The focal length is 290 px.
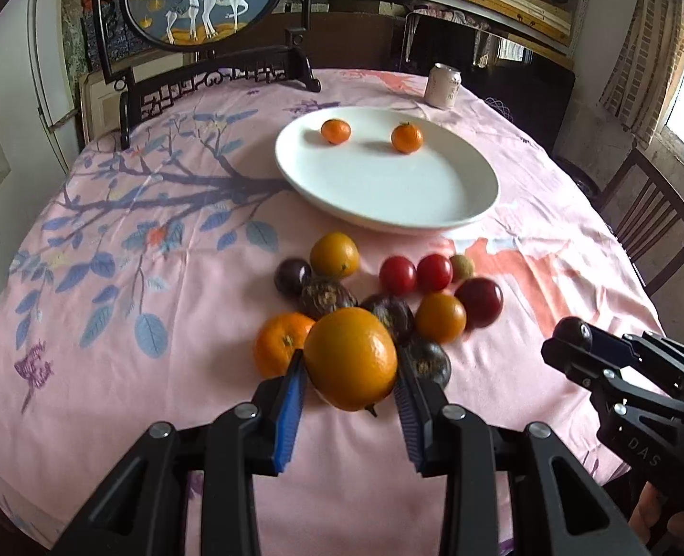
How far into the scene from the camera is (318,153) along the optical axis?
326 mm

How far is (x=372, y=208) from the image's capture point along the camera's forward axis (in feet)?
0.908

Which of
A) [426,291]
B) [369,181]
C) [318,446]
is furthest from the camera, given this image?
[369,181]

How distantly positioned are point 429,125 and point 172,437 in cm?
43.5

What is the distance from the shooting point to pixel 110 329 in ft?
0.602

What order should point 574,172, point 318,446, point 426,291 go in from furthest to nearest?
point 574,172
point 426,291
point 318,446

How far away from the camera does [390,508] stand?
0.435ft

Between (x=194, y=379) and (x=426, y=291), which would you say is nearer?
(x=194, y=379)

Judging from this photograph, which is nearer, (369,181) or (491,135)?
(369,181)

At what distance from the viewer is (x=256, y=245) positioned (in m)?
0.248

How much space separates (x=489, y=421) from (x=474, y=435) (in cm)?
14.3

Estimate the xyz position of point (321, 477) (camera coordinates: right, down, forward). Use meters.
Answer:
(-0.013, 0.117, 0.144)

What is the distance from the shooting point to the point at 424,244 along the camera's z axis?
26.2 cm

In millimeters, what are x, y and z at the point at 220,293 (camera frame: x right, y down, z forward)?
(-95, 12, 215)

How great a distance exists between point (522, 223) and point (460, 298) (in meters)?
0.177

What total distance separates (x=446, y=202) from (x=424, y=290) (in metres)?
0.126

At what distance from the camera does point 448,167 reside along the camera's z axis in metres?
0.340

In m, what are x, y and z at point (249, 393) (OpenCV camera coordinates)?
(-0.060, 0.075, 0.173)

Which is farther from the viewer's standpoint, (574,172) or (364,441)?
(574,172)

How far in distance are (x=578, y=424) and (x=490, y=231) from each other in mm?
213

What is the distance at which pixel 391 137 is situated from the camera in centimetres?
34.0

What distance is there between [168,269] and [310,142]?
0.222 m

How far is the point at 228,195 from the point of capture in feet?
0.926
